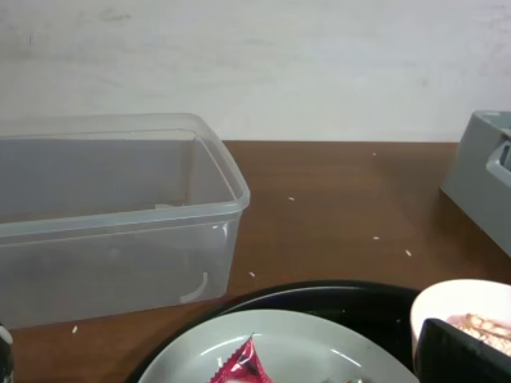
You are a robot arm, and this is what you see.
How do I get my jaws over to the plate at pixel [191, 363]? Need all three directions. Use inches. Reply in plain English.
Relative to the gripper's fingertips, the plate at pixel [191, 363] is positioned 0.7 inches to the left, 5.8 inches down and 5.1 inches forward.
